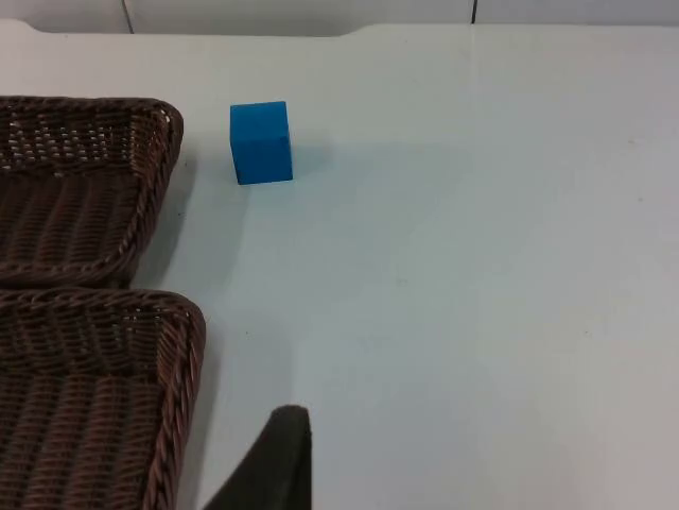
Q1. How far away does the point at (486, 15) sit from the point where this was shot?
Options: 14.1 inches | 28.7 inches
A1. 28.7 inches

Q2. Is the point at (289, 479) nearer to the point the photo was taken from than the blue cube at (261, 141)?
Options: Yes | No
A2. Yes

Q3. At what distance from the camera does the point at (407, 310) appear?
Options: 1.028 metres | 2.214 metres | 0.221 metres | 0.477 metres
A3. 0.477 metres

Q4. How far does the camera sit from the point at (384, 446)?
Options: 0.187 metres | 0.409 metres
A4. 0.409 metres

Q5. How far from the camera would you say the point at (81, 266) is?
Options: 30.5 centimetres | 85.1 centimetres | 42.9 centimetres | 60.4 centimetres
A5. 42.9 centimetres

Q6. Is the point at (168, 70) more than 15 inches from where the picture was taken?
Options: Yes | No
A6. Yes

